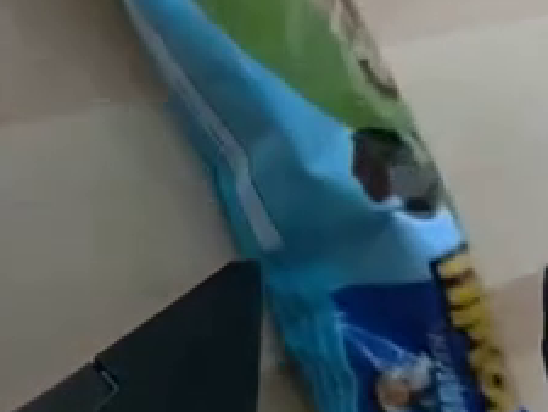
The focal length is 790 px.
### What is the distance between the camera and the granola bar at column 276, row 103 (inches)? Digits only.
3.8

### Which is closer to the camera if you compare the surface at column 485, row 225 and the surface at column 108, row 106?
surface at column 108, row 106

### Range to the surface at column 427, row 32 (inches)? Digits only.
5.0

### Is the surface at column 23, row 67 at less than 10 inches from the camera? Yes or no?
yes

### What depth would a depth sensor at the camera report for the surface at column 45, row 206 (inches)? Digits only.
4.3

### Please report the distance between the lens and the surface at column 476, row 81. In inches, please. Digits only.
5.2

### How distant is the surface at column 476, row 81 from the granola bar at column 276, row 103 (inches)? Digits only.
1.9

